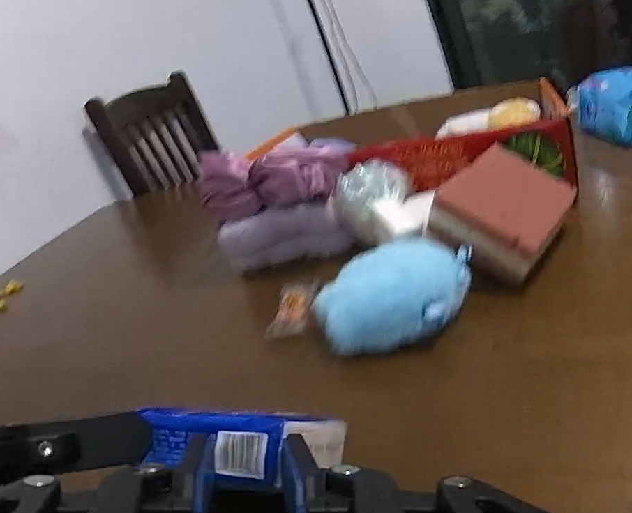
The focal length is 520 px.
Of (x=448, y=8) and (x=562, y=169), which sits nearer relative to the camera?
(x=562, y=169)

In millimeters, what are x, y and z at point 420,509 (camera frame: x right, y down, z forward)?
(21, 46, 87)

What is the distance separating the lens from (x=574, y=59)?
1.502 meters

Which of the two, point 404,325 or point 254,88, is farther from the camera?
point 254,88

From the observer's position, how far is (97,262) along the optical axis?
0.639m

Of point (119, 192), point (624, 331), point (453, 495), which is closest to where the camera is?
point (453, 495)

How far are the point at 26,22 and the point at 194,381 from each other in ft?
3.301

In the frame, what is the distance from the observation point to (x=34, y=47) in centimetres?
92.8

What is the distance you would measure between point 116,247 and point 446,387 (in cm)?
56.3

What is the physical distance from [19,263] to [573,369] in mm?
913

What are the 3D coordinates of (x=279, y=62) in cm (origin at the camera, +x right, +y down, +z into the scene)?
(-12.5, -76.9, 194.7)

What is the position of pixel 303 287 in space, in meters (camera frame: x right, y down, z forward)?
(-0.008, 0.021, 0.358)

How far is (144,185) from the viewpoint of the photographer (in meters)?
1.081

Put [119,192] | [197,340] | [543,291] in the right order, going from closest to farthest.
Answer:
[543,291], [197,340], [119,192]

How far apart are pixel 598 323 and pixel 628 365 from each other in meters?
0.038

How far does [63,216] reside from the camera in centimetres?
97.3

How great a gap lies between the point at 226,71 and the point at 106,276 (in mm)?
1215

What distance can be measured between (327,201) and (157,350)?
16.7 cm

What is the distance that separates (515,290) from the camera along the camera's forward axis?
0.293 m

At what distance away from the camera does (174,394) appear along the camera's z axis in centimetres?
29.3

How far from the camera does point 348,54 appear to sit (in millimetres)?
1919

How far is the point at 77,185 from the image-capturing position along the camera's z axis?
40.12 inches

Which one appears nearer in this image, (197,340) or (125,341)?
(197,340)
